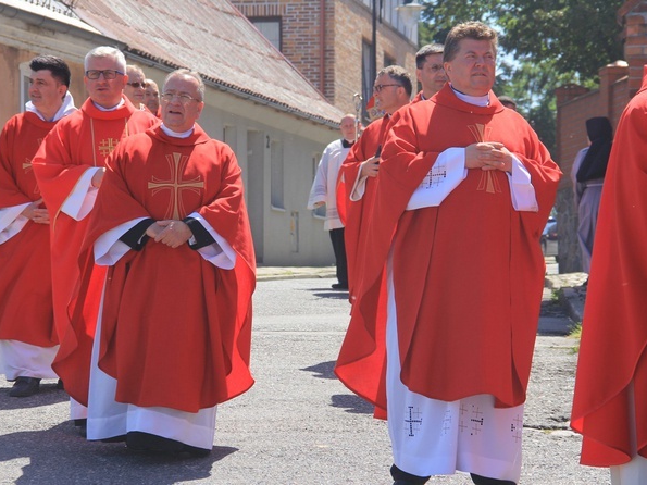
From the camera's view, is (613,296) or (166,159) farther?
(166,159)

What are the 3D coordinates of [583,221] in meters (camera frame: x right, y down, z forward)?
(2.64, -0.22, 14.79)

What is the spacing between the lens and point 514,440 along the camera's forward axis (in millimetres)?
6124

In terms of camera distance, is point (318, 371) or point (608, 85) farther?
point (608, 85)

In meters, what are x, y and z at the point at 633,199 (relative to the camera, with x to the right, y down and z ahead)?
(1.16, -0.16, 5.45)

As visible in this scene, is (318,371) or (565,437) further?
(318,371)

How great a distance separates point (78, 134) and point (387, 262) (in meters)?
2.72

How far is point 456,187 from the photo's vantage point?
244 inches

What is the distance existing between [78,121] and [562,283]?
10185 millimetres

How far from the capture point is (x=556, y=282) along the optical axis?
59.6ft

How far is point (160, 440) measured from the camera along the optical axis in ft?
22.8

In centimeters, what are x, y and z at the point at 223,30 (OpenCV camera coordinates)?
(-228, -482, 3312)

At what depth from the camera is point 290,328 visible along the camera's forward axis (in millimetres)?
13046

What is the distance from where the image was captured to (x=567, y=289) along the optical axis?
1617 centimetres

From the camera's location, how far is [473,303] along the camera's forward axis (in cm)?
610

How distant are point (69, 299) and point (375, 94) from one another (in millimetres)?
2684

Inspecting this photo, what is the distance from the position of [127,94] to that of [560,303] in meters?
6.26

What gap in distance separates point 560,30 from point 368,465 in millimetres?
22843

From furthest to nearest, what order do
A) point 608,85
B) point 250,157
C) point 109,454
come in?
point 250,157
point 608,85
point 109,454

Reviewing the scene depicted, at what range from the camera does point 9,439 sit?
744 centimetres

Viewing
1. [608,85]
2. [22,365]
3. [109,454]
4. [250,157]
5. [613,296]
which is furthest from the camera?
[250,157]

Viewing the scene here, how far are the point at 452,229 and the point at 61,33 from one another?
50.7ft

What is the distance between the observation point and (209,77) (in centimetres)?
2521
